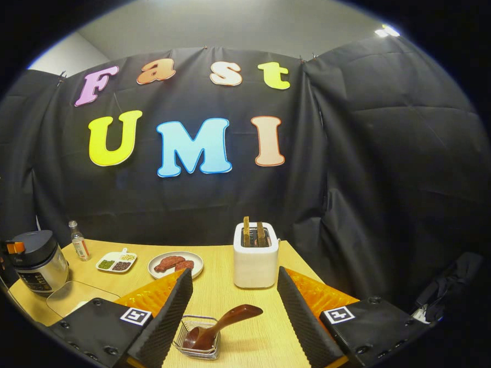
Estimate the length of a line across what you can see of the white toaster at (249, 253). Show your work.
True size ≈ 11.7 cm
Edges: (233, 253), (278, 253)
Size in the image = 278 − 233 = 45 px
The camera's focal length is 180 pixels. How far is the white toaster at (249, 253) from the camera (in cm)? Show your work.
Depth = focal length × true size ÷ size in the image = 180 × 11.7 ÷ 45 = 46.8 cm
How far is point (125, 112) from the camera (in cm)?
71.2
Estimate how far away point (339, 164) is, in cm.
82.5
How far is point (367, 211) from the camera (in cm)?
65.9
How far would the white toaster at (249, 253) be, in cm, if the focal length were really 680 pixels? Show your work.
Depth = focal length × true size ÷ size in the image = 680 × 11.7 ÷ 45 = 176.8 cm
